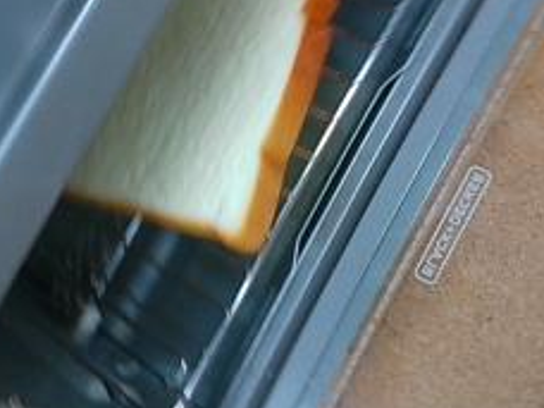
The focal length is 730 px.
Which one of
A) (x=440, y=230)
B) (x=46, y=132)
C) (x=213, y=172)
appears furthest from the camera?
(x=440, y=230)

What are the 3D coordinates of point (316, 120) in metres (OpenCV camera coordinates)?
(0.019, -0.036, 0.313)

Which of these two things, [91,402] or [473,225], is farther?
[473,225]

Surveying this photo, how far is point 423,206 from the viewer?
1.141 ft

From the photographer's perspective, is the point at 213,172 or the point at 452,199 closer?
the point at 213,172

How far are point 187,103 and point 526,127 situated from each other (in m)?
0.20

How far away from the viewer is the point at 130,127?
32.7 centimetres

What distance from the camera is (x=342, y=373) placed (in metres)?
0.34

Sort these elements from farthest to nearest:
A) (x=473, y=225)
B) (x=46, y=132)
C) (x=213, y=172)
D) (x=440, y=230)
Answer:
(x=473, y=225), (x=440, y=230), (x=213, y=172), (x=46, y=132)

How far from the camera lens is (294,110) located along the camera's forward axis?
30.3 centimetres

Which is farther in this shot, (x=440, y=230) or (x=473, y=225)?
(x=473, y=225)

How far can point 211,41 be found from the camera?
319 millimetres

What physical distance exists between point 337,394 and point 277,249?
7.3 centimetres

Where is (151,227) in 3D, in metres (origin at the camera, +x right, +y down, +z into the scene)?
(-0.065, 0.013, 0.396)

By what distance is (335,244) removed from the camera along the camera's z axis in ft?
1.14

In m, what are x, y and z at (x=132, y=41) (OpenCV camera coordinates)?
(-0.045, -0.053, 0.237)

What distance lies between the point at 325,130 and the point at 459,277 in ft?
0.44

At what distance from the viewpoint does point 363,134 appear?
0.35 meters

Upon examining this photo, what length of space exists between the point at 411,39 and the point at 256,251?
0.13m

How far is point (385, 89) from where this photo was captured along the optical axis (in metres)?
0.35

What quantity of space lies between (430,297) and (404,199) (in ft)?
0.25

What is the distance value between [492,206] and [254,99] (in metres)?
0.17

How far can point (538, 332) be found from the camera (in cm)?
37.0
